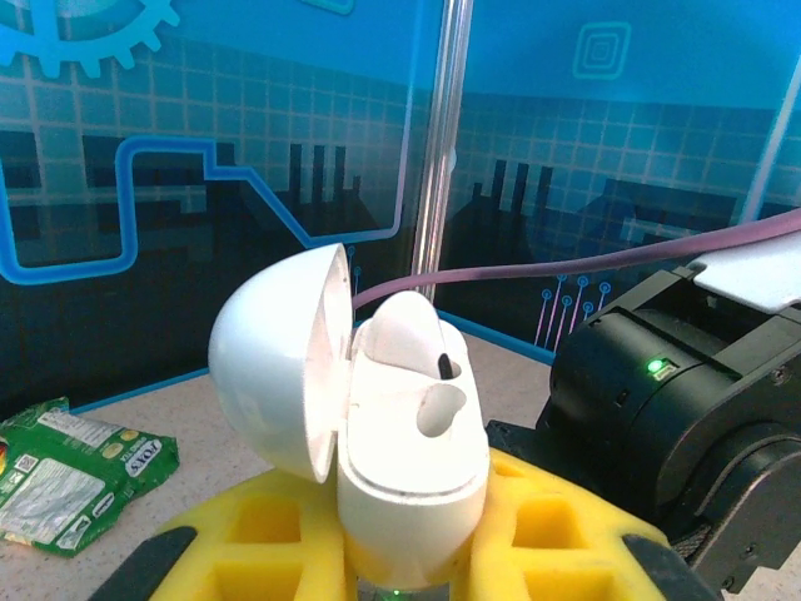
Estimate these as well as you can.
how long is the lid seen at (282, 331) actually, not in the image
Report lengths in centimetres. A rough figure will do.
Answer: 3 cm.
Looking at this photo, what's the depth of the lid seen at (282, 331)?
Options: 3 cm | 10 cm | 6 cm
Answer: 6 cm
